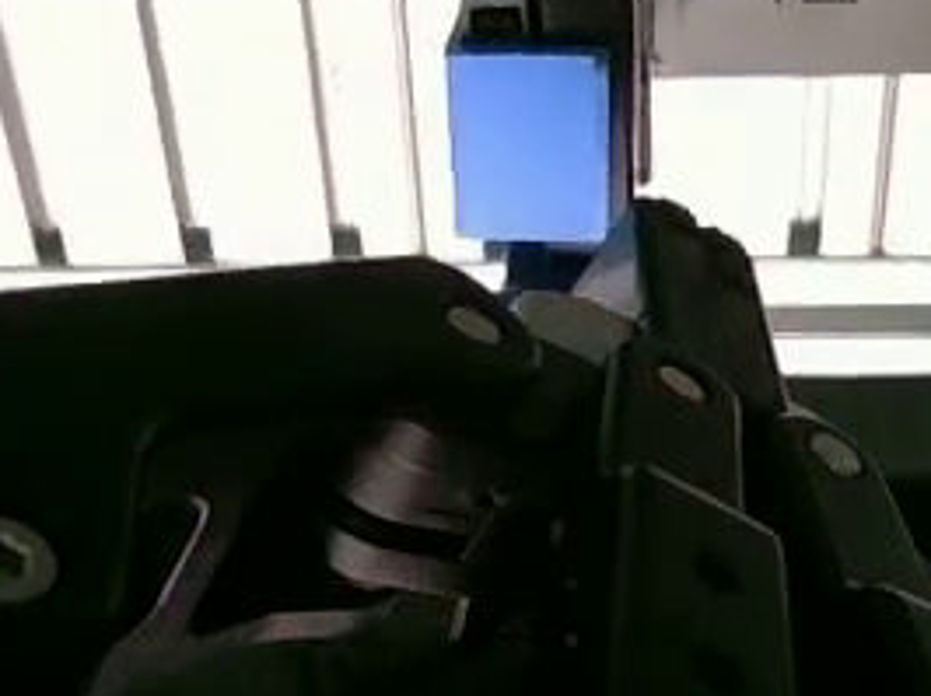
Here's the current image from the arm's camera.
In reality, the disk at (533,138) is two centimetres wide.
